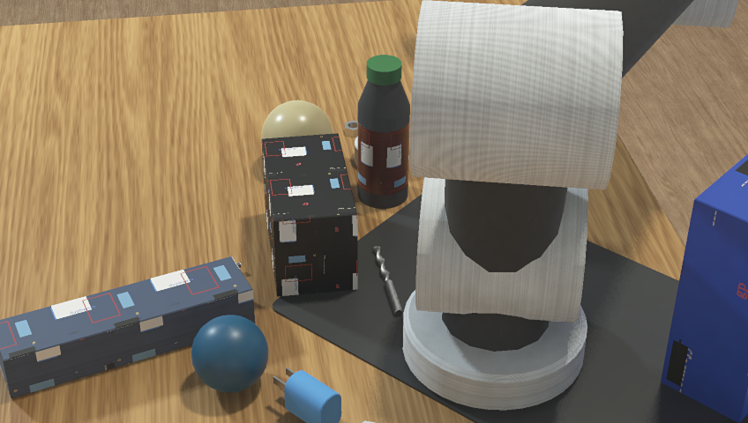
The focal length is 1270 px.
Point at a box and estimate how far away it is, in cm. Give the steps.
Location: (310, 215)
Edges: (267, 217), (355, 210)
Span in the image = √((355 - 267)² + (217 - 210)²) = 88 px
Physical span ≈ 7.0 cm
Distance from the camera = focal length · physical span / span in the image = 1270 · 7.0 / 88 = 101.0 cm
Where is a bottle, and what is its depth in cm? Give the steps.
Location: (383, 135)
Edges: (383, 55), (383, 208)
Span in the image = 208 - 55 = 153 px
Physical span ≈ 14.0 cm
Distance from the camera = focal length · physical span / span in the image = 1270 · 14.0 / 153 = 116.2 cm
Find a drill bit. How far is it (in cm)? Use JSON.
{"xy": [388, 283], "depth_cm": 103.8}
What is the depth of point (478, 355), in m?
0.93
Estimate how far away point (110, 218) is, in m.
1.12
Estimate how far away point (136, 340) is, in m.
0.96
